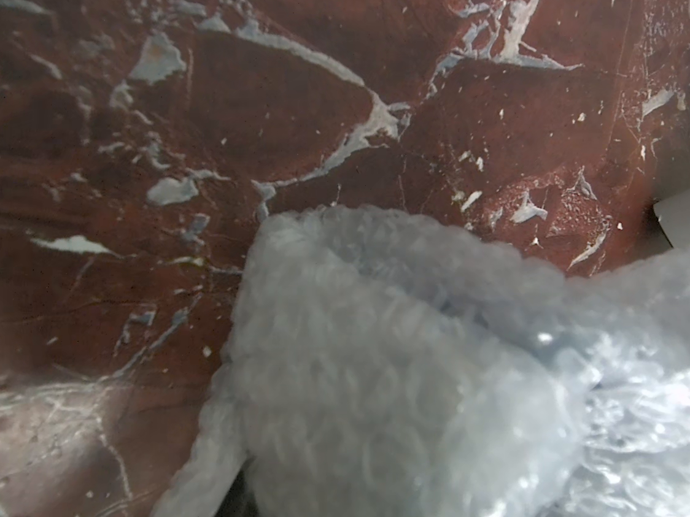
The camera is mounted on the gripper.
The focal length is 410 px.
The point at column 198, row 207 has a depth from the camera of 12 centimeters.
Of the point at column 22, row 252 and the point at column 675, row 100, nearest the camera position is the point at column 22, row 252.
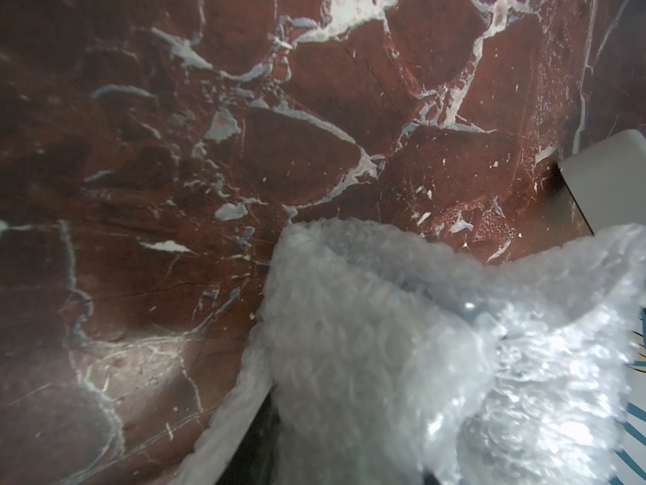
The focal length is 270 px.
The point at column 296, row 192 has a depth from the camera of 13 centimeters.
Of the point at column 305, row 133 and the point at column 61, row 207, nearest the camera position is the point at column 61, row 207.
